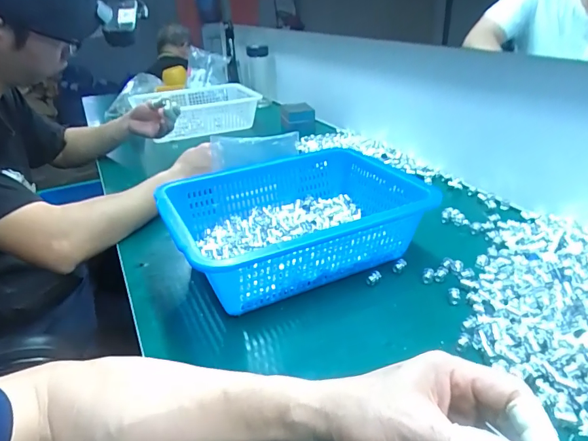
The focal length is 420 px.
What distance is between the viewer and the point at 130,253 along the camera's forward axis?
22.31 inches

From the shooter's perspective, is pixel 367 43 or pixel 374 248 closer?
pixel 374 248

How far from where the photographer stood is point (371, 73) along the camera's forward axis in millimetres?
1159

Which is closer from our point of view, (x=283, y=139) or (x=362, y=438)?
(x=362, y=438)

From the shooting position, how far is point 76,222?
0.562 m

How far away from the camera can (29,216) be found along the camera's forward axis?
1.767 ft

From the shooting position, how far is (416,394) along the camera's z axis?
9.76 inches

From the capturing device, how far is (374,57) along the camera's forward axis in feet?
3.559

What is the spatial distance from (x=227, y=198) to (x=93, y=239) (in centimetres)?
18.8

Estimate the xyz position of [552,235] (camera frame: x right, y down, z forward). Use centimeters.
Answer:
(31.9, 1.9, 51.7)

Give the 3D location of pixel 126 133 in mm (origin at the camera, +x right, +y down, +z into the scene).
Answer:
(-357, -185, 897)

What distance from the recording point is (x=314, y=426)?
10.34 inches

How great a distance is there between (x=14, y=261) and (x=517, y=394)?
741 millimetres

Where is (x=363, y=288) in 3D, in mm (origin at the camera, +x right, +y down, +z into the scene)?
(82, 80, 493)

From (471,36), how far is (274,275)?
4.453 ft

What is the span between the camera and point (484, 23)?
139.8 centimetres

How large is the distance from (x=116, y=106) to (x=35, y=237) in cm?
84.7

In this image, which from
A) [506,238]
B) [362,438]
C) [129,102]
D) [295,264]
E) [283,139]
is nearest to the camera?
[362,438]

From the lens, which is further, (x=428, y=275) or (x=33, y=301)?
(x=33, y=301)

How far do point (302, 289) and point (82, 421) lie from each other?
0.253 meters

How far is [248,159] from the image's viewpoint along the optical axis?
2.009 feet

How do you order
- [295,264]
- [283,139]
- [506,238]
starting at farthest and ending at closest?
1. [283,139]
2. [506,238]
3. [295,264]

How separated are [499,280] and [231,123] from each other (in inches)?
32.36
